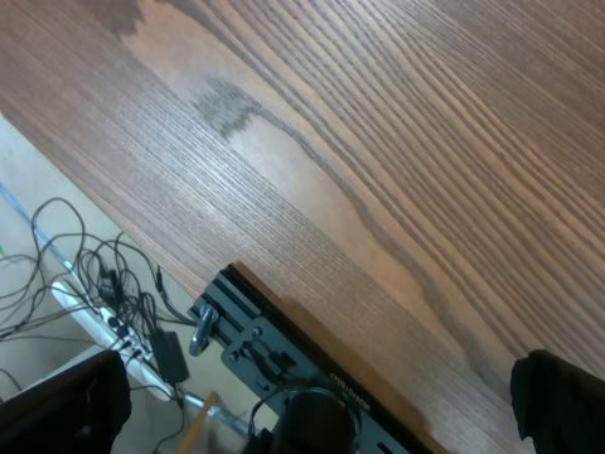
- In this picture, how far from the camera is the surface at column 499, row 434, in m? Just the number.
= 0.317
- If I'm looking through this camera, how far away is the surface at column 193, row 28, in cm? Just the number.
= 32.3
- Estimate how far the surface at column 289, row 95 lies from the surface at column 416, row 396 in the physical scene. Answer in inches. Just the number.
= 10.4
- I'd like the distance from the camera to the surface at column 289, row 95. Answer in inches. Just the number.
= 12.1
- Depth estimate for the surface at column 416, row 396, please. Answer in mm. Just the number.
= 335
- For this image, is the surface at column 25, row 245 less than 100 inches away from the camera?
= yes
